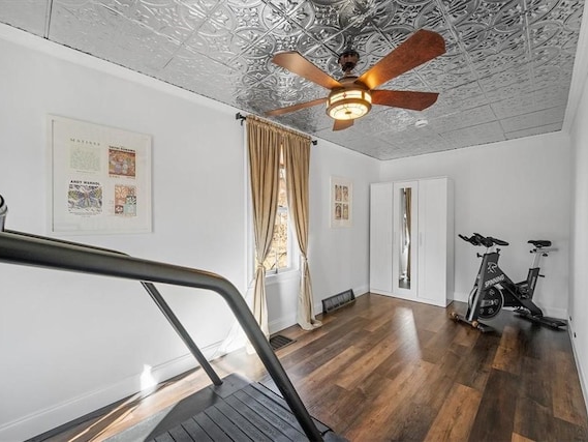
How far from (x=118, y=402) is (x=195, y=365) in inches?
26.6

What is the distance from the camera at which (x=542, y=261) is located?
4038 millimetres

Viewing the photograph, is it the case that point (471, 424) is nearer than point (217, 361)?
Yes

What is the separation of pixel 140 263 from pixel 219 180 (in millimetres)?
2316

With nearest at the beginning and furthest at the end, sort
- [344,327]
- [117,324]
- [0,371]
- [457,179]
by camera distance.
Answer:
[0,371] < [117,324] < [344,327] < [457,179]

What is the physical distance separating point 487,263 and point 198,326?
356 cm

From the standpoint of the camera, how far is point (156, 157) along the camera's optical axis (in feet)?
7.97

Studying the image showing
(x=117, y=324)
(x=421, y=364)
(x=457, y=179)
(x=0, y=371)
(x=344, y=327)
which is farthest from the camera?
(x=457, y=179)

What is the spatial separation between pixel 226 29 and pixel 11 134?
153 centimetres

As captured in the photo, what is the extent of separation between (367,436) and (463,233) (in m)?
3.87

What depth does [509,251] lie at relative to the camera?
4289 millimetres

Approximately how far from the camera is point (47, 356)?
1.87 meters

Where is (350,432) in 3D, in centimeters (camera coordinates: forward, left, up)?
(188, -37, -140)

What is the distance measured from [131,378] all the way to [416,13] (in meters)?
3.28

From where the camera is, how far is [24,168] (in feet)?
5.91

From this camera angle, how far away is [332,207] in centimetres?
437

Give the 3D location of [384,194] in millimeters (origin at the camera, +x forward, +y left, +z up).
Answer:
(5051, -1614, 481)

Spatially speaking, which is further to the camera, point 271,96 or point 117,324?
point 271,96

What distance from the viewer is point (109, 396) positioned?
2108 mm

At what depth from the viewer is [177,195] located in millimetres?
2554

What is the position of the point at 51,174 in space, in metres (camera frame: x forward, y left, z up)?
(1.89, 1.66, 0.32)

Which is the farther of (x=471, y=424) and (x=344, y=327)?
(x=344, y=327)

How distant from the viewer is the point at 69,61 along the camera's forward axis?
1.98 m
